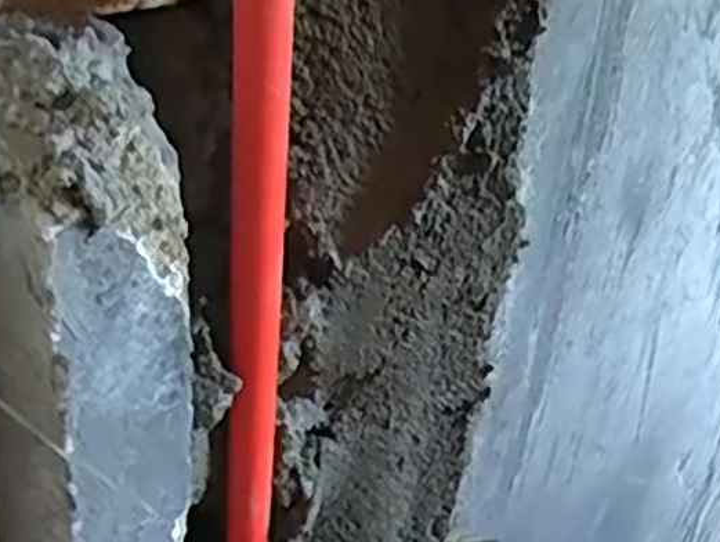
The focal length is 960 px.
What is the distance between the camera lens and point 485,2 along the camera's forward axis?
29.8 centimetres

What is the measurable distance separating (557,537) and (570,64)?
0.273m

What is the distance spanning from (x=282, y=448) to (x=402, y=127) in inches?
4.72

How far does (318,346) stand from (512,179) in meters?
0.090

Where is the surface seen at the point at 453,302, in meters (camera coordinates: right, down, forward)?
(0.035, 0.011, 0.351)

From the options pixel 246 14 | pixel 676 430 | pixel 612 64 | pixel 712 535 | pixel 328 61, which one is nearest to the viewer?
pixel 246 14

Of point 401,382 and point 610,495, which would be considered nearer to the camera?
point 401,382

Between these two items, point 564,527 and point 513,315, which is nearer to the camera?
point 513,315

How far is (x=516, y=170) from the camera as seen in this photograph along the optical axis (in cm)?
33.4

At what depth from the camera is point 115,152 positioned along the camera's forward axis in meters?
0.238

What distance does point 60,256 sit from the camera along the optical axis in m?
0.231

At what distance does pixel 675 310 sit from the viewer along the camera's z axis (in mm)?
477

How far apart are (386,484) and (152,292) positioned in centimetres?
16.7

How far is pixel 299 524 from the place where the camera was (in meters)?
0.356

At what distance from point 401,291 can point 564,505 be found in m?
0.213

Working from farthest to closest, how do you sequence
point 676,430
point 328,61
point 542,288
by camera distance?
1. point 676,430
2. point 542,288
3. point 328,61

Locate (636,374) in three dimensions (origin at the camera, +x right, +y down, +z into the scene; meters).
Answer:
(0.140, 0.052, 0.481)

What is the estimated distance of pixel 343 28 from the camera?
0.299m

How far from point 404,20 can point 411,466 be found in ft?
0.587

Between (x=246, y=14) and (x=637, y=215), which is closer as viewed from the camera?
(x=246, y=14)

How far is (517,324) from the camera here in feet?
1.244

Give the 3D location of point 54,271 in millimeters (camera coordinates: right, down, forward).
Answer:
(-73, 0, 232)

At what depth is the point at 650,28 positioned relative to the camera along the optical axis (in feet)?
1.156
